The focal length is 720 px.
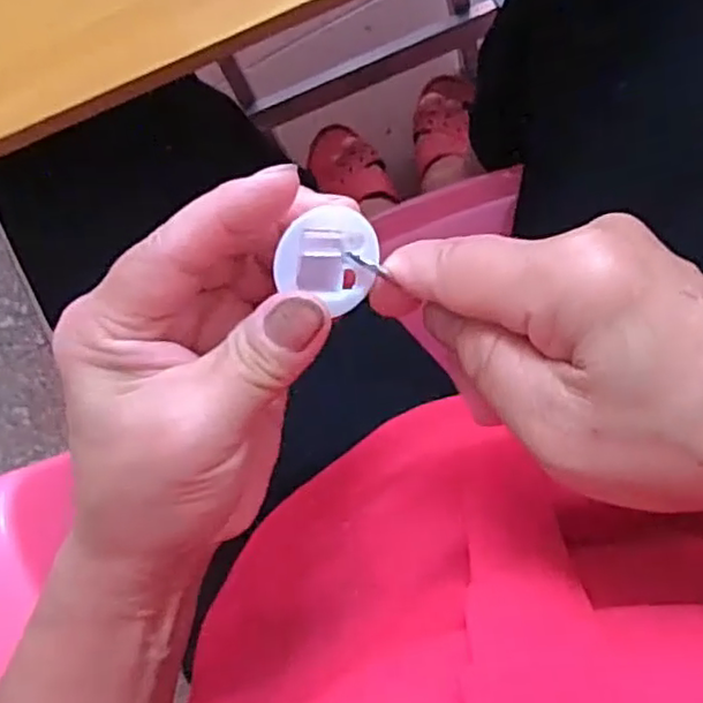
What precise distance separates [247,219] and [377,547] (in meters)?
0.139

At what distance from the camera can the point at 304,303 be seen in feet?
0.653

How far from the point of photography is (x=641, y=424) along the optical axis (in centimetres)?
16.6

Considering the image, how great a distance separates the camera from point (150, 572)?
8.78 inches

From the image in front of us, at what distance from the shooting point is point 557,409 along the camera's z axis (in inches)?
6.97

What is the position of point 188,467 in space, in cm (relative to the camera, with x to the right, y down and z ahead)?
(-4.5, 3.2, 20.0)

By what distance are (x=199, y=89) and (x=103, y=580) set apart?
1.166 feet

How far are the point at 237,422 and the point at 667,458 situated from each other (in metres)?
0.112

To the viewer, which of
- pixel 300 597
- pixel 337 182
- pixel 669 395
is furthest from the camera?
pixel 337 182

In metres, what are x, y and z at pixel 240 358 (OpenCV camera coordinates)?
(-0.032, 0.002, 0.206)

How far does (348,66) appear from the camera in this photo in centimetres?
72.4

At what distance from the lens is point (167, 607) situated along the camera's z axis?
0.788 ft

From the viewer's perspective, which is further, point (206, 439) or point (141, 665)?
point (141, 665)

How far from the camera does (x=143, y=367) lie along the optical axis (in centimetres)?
20.9

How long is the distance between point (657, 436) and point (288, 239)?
4.24 inches

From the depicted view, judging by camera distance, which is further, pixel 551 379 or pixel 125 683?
pixel 125 683

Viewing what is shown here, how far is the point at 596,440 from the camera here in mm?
173

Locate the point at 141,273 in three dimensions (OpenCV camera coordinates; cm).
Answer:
(-5.8, -2.2, 20.2)

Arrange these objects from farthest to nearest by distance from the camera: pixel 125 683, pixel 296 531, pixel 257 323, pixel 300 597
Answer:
pixel 296 531
pixel 300 597
pixel 125 683
pixel 257 323

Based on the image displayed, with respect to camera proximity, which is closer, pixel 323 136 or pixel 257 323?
pixel 257 323

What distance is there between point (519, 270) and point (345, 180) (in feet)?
1.917

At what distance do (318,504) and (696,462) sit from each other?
0.187m

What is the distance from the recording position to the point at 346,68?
725 millimetres
